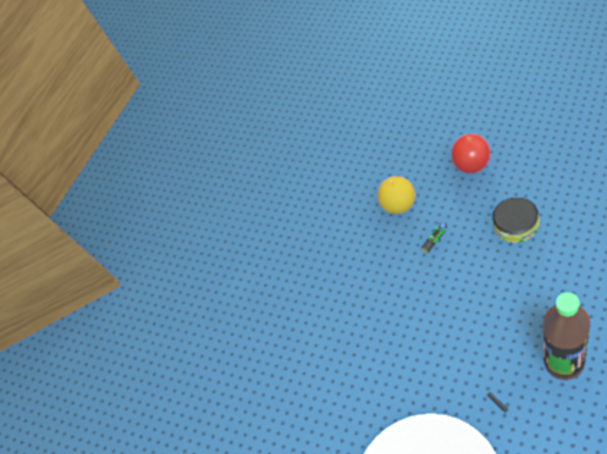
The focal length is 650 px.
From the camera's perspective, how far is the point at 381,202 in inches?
49.91

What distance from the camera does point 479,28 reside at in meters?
1.533

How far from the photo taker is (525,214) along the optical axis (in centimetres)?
116.1

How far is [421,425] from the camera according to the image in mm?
1014

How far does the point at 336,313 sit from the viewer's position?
3.963 feet

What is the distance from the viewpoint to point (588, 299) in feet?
3.481

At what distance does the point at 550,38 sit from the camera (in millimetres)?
1446

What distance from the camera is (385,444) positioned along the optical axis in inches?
40.00

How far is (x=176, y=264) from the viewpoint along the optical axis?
140.0cm
